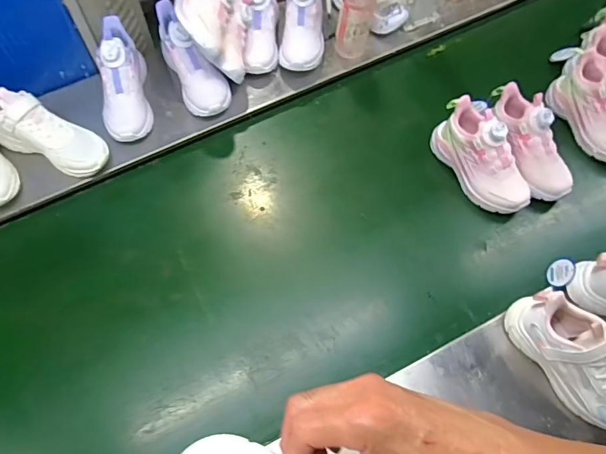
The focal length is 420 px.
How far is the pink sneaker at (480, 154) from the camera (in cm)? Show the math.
Edge pixels: (453, 101), (530, 201)
Actual size across the line of sight ≈ 22.8 cm
Size in the image = √((530 − 453)² + (201 − 101)²) = 126 px
Depth = focal length × actual size / size in the image = 420 × 22.8 / 126 = 76.0 cm
